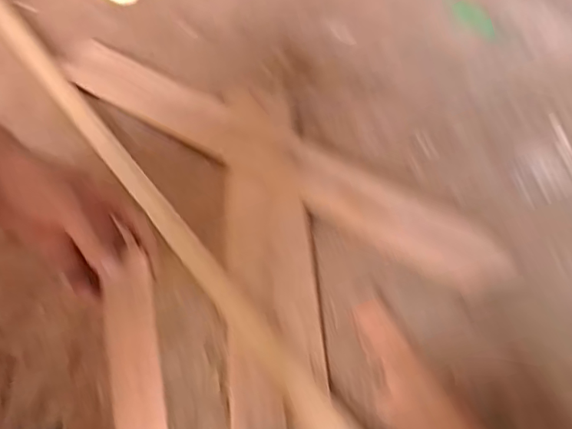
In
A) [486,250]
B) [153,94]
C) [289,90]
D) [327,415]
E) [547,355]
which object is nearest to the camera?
[327,415]

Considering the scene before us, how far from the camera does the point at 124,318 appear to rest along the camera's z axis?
1.171 ft

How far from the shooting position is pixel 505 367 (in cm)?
64.1

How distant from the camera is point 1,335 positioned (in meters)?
0.592

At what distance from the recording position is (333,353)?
2.003 ft

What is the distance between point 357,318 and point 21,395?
40.9 cm

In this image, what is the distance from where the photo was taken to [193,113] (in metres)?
0.847

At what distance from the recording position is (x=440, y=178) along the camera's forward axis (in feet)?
2.690

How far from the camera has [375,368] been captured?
595 millimetres

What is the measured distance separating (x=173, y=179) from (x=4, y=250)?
0.862 feet

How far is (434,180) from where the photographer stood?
81.5 cm

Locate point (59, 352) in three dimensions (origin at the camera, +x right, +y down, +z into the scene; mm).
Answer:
(-271, 165, 582)

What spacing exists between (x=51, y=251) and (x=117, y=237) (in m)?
0.316

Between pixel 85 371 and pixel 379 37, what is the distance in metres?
0.887

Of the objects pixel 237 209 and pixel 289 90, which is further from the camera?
pixel 289 90

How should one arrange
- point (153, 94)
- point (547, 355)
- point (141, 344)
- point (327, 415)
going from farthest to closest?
point (153, 94)
point (547, 355)
point (327, 415)
point (141, 344)

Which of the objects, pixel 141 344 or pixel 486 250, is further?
pixel 486 250

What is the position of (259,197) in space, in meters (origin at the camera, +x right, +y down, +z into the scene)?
(-0.041, -0.026, 0.753)

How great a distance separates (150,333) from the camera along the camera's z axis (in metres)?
0.363

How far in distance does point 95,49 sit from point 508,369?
34.03 inches

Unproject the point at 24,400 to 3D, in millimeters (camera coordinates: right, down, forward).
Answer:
(-296, 212, 549)

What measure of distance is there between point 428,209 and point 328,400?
0.347m
